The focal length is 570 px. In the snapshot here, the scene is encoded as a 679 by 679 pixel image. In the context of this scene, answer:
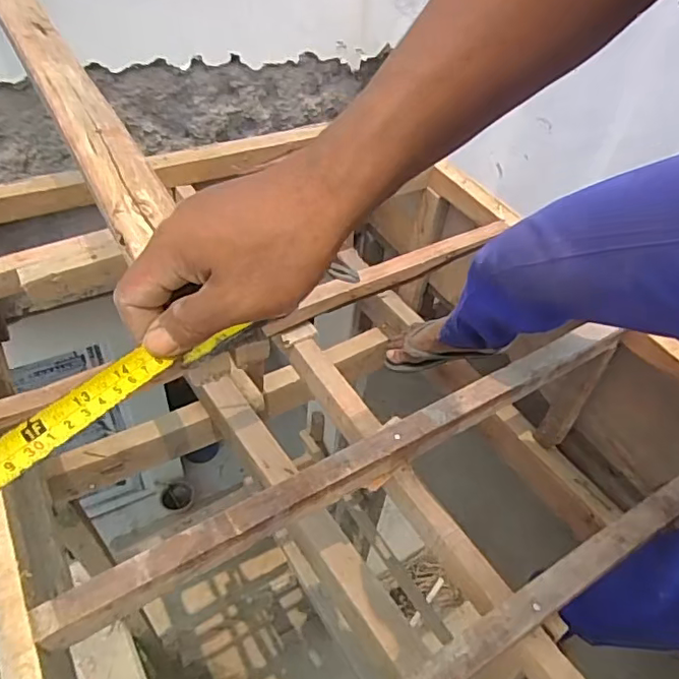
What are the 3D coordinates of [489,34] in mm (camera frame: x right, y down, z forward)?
(68, -138, 259)

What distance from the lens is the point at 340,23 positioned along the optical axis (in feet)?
4.002

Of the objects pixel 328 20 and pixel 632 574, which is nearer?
pixel 632 574

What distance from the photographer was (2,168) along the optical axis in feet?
3.691

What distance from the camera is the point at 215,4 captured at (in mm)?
1096

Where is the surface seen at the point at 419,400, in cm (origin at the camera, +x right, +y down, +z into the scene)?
(28.8, 22.2, 206.1)

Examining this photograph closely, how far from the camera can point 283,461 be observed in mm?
1034

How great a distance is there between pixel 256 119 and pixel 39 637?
3.603 feet

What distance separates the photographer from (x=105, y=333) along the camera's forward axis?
148.3 cm

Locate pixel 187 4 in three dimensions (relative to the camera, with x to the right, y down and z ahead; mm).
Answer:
(-285, -629, 1075)

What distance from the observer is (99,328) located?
56.71 inches

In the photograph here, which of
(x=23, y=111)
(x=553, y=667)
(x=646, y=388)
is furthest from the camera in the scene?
(x=23, y=111)

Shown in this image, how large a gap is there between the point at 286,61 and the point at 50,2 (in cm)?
45.9

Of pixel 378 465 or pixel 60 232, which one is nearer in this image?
pixel 378 465

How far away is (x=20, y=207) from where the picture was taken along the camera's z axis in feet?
3.316

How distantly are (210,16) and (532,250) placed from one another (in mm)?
854

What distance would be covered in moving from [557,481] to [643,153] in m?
1.612

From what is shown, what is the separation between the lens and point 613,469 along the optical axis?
1061 mm

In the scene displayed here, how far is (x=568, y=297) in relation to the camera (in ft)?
2.110

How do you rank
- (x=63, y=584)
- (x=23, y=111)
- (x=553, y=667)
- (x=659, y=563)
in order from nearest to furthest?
(x=553, y=667), (x=659, y=563), (x=63, y=584), (x=23, y=111)

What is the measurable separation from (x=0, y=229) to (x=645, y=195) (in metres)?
1.061

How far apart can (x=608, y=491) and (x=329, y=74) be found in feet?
3.486

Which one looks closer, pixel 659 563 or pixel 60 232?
pixel 659 563
